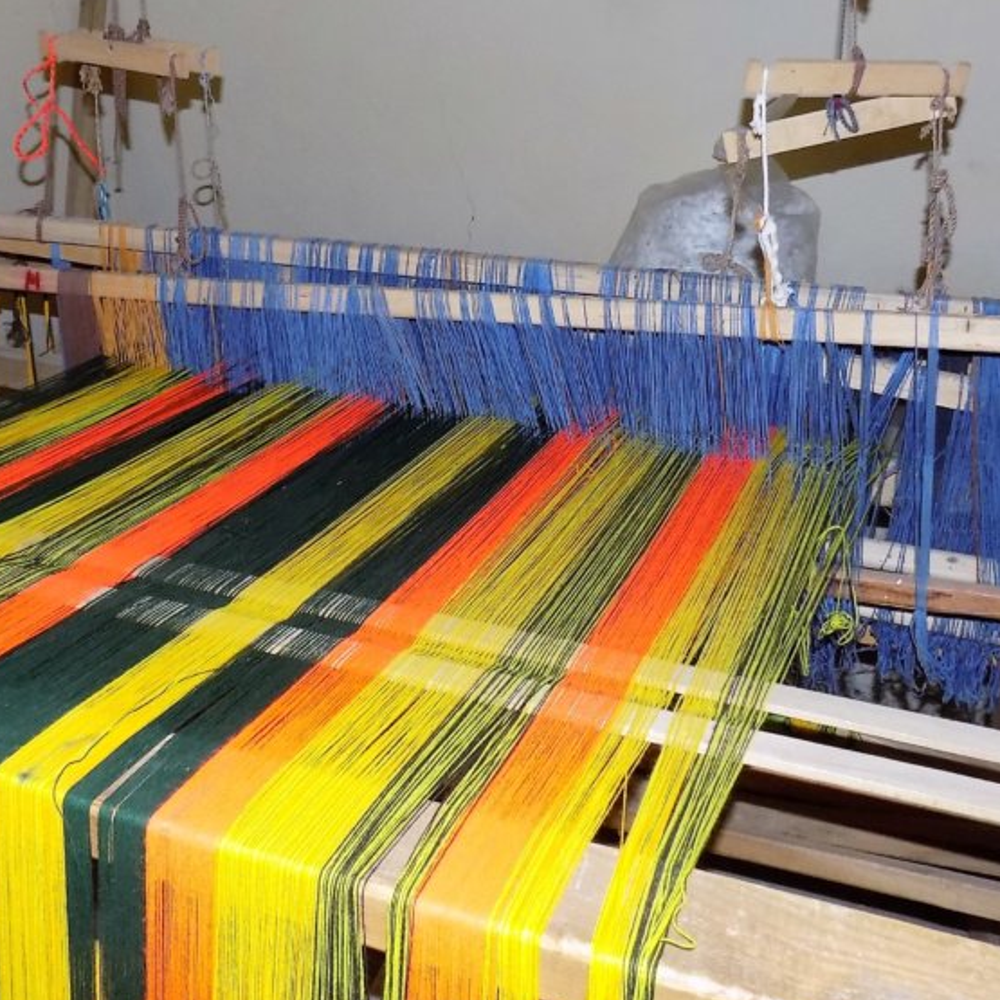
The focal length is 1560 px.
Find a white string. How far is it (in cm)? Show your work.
Pixel: (768, 215)
Edge pixels: (763, 67), (777, 305)
Apparent span = √((777 - 763)² + (305 - 67)²) = 238 px
True span ≈ 23.5 cm
Distance = focal length · true span / apparent span = 1560 · 23.5 / 238 = 154.0 cm
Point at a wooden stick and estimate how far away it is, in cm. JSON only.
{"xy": [602, 312], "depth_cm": 163.9}
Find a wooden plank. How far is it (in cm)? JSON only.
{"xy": [417, 256], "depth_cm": 175.7}
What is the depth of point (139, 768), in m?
1.14
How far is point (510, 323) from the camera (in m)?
1.68
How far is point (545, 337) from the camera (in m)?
1.68
